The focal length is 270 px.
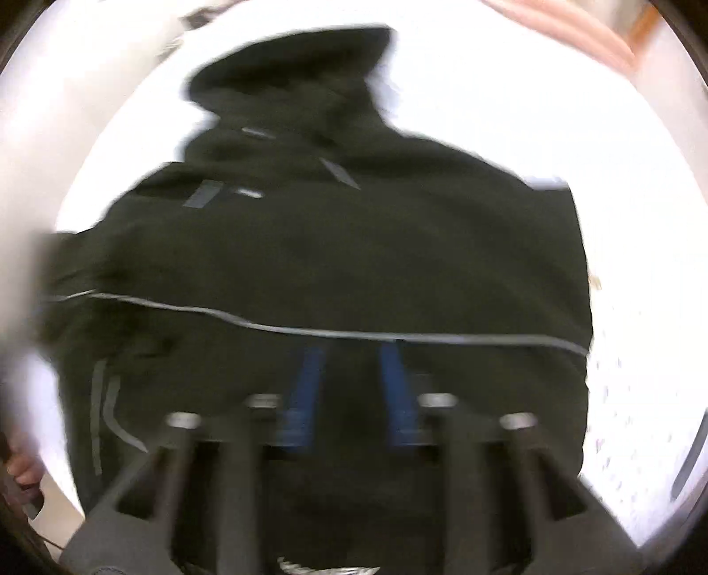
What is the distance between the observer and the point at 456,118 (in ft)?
0.811

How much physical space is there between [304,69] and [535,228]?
0.321 m

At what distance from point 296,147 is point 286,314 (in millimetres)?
160

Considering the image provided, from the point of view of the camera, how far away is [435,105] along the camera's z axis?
0.256m

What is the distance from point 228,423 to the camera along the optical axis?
69 millimetres

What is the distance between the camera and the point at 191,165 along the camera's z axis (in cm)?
23.2

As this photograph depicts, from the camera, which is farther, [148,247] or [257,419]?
[148,247]

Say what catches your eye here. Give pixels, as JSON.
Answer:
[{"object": "jacket", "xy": [354, 247]}]

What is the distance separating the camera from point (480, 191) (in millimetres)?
199

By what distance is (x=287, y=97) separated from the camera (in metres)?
0.243

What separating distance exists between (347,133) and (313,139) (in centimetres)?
3.2

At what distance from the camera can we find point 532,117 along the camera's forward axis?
0.244 m

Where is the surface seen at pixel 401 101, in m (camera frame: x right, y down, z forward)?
(0.061, -0.214, 0.262)

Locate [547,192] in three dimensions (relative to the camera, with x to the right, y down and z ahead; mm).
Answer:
(191, -90, 200)

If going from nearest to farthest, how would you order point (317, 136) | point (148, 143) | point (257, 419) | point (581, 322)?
point (257, 419), point (581, 322), point (317, 136), point (148, 143)

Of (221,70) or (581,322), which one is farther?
(221,70)

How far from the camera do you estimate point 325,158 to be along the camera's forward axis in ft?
0.744

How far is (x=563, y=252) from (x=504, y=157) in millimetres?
120
